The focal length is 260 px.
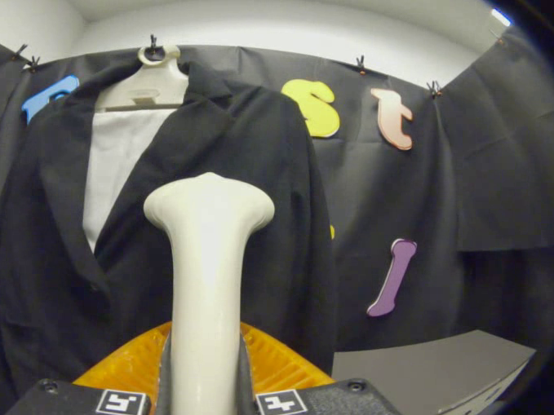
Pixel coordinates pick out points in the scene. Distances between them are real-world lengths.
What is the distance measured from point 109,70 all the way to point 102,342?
395mm

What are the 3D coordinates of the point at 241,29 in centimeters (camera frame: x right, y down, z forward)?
(-10.9, -116.1, 115.1)

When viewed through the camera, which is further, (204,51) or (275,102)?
(204,51)

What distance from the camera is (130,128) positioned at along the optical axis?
25.5 cm

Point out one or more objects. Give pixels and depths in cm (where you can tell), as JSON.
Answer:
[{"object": "grey tabletop", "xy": [438, 375]}, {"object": "cream garment steamer", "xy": [206, 304], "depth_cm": 11.2}, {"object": "pale hanger", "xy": [152, 85]}, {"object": "black jacket", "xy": [276, 163], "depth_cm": 27.2}, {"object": "white shirt", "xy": [116, 165], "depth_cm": 24.3}]

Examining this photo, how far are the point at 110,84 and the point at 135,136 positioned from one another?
0.126 metres

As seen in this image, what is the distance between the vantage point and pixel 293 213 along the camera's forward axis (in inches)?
10.57

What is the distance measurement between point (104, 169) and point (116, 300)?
0.534 feet

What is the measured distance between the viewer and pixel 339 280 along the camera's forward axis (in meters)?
0.723

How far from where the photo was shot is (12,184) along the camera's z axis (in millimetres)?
200

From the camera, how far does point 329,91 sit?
819 mm

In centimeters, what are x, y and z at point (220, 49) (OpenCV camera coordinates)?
(-16.3, -69.4, 81.0)

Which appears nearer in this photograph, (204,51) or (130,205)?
(130,205)

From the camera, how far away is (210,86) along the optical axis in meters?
0.279

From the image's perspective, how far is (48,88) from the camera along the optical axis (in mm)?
576

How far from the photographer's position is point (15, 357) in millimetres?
129

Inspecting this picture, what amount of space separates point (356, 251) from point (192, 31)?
5.018 ft
